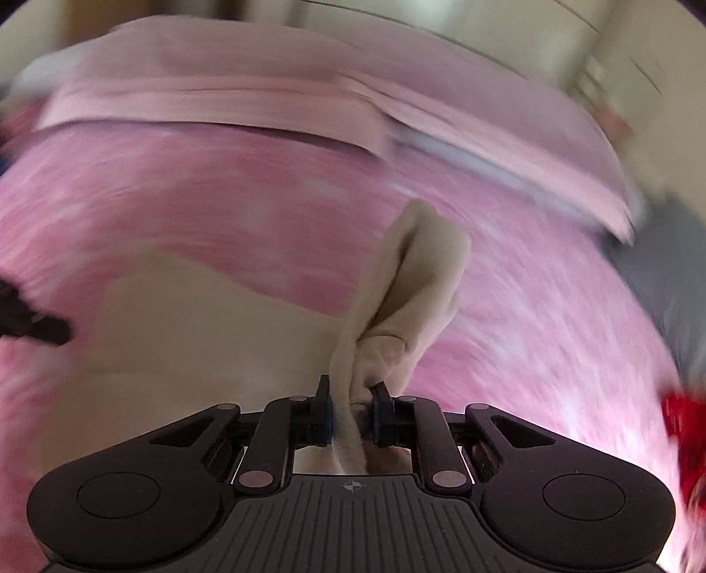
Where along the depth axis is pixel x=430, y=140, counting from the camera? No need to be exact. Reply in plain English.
The camera is separated from pixel x=430, y=140 by 58 cm.
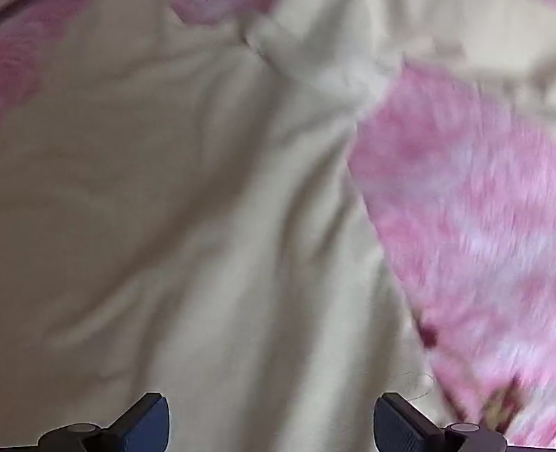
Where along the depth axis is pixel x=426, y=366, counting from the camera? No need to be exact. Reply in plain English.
The camera is separated from pixel x=426, y=366 by 28 cm.
